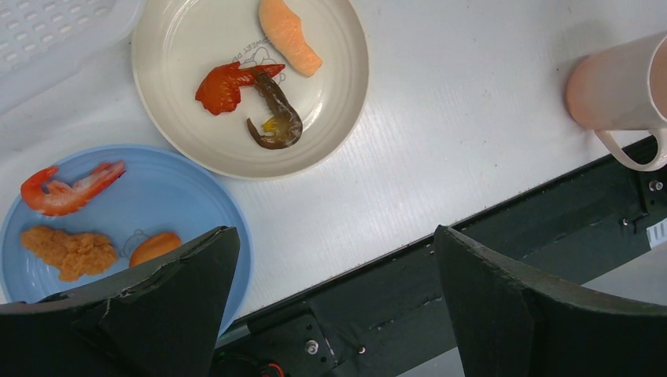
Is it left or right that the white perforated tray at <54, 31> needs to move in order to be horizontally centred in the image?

right

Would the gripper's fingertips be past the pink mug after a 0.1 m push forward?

no

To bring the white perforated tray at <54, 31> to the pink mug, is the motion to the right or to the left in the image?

right

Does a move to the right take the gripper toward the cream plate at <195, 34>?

no

